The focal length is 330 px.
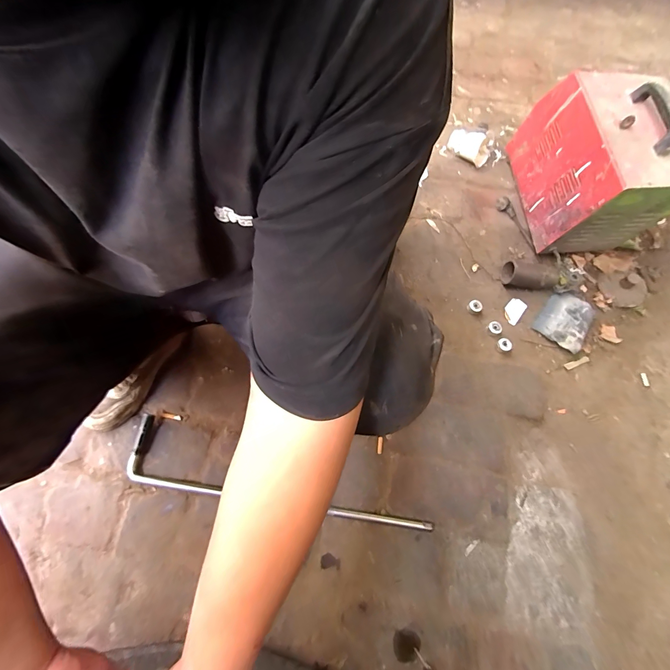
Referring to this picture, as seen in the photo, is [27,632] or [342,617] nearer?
[27,632]

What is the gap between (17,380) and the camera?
0.324 metres

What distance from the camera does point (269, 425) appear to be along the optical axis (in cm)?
24.8

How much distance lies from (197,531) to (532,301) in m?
0.891

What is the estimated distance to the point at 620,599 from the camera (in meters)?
0.607

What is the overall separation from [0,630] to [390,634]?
0.549 meters

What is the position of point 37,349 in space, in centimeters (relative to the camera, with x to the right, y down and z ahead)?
(-30.2, 1.5, 34.0)

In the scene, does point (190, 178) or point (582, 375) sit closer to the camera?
point (190, 178)

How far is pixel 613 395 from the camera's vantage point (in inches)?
28.80

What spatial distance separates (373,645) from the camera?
1.815 feet

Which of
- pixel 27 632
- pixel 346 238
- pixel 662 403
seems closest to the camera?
pixel 346 238

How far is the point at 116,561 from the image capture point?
0.598 m

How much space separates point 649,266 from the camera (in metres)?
0.833

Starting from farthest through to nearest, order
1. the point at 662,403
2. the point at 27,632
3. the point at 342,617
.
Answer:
the point at 662,403 > the point at 342,617 > the point at 27,632

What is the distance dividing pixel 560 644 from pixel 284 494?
0.674m

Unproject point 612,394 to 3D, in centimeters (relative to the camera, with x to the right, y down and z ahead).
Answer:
(63.0, 13.5, 73.1)

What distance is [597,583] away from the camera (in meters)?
0.603

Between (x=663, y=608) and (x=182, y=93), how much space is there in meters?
1.024

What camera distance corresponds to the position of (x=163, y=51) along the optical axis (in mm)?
143

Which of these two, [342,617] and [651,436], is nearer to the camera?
[342,617]

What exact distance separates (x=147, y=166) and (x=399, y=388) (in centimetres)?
24.1

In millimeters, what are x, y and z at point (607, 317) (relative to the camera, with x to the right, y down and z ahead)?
(680, -44, 799)

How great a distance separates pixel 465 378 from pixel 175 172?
674 millimetres
